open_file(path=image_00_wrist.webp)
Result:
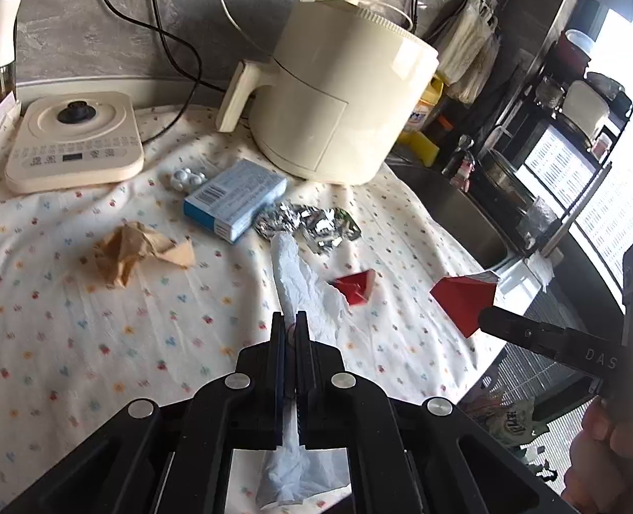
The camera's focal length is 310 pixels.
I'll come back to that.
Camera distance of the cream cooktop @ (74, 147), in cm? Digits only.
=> 25.5
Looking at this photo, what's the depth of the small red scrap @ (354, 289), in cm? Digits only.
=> 32.0
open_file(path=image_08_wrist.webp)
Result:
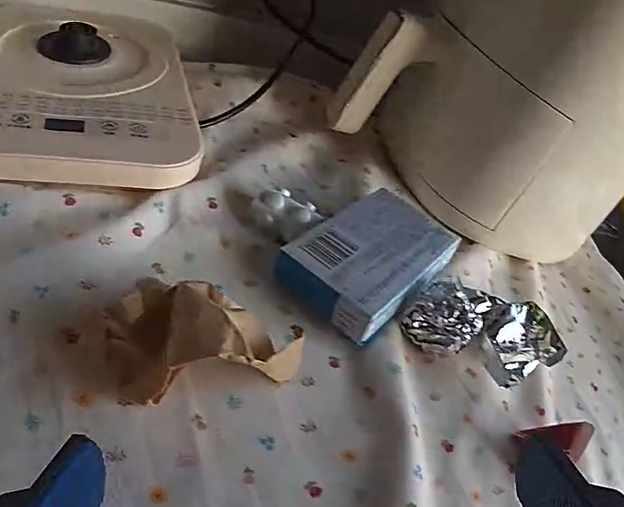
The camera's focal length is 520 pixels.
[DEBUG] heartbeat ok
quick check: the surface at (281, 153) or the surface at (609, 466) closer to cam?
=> surface at (609, 466)
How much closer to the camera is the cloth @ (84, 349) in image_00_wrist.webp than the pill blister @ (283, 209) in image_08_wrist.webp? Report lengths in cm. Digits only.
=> 13.1
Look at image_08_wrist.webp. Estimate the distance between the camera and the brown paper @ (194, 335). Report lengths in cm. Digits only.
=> 17.8
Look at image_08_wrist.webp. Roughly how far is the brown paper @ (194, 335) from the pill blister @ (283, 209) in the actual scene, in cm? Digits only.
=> 13.9
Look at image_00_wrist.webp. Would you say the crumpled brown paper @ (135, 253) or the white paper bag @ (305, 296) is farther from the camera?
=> crumpled brown paper
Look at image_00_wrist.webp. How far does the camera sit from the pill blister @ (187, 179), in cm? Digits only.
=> 30.9
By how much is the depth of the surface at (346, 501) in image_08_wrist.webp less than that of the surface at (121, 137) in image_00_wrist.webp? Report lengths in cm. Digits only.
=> 9.1
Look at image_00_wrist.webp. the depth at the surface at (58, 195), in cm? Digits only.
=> 22.8
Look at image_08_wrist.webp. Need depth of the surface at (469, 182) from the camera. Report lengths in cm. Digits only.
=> 37.5
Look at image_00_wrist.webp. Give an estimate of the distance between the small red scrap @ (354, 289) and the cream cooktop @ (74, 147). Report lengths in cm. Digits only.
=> 35.3
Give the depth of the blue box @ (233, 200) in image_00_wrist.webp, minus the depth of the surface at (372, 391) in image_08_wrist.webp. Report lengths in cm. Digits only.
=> 5.0
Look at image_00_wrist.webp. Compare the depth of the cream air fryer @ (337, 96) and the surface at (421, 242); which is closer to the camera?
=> cream air fryer @ (337, 96)
